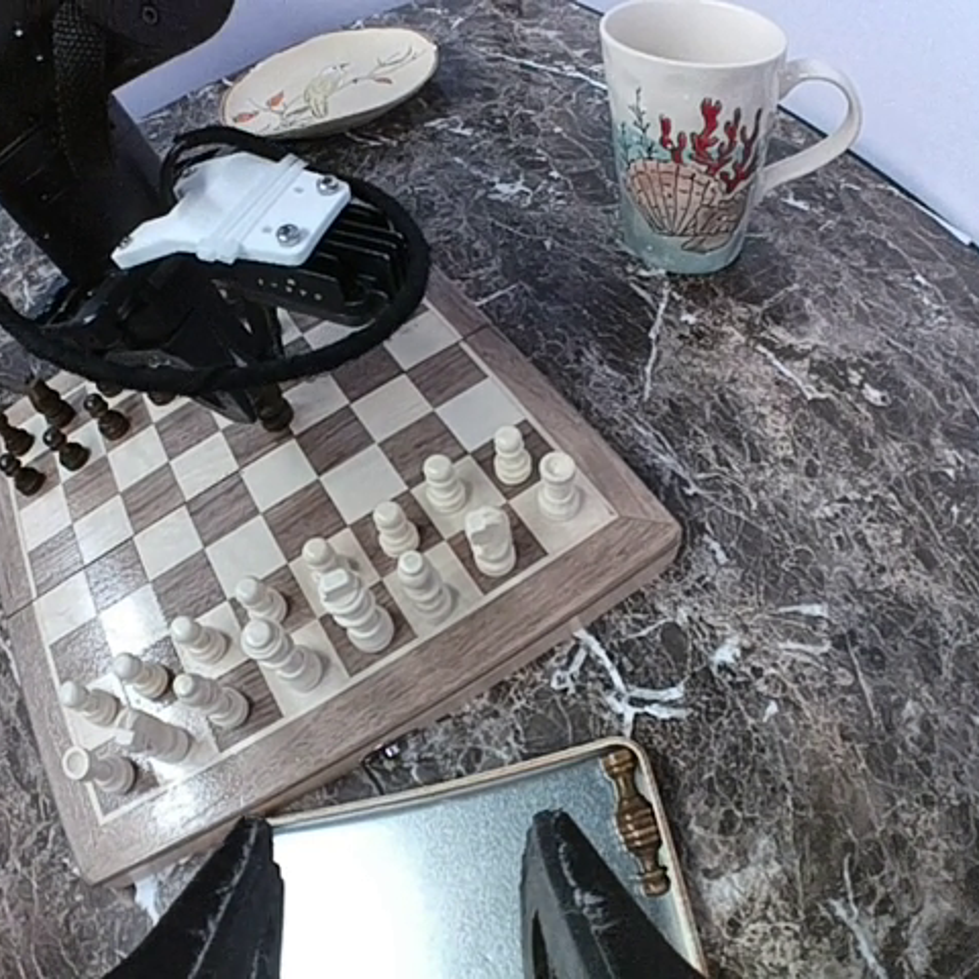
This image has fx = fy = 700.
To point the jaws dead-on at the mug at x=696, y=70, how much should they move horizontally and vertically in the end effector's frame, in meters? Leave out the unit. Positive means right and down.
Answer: [0.128, -0.146]
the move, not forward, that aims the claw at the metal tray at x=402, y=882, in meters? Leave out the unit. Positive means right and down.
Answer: [0.001, 0.153]
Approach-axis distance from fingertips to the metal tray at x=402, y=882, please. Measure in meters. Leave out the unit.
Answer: 0.091
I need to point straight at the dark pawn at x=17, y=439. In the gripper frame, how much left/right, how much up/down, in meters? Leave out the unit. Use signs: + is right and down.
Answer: [-0.219, 0.041]
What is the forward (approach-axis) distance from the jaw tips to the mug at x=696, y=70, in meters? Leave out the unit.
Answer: 0.241
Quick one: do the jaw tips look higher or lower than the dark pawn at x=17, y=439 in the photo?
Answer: lower
